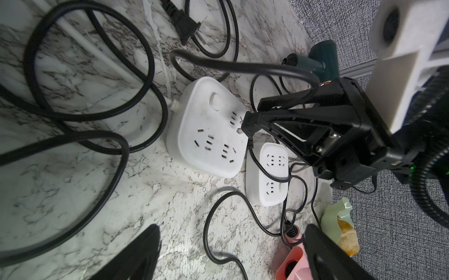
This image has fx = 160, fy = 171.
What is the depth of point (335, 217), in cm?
44.4
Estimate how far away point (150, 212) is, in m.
0.150
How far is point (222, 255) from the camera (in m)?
0.213
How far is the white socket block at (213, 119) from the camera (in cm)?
17.5
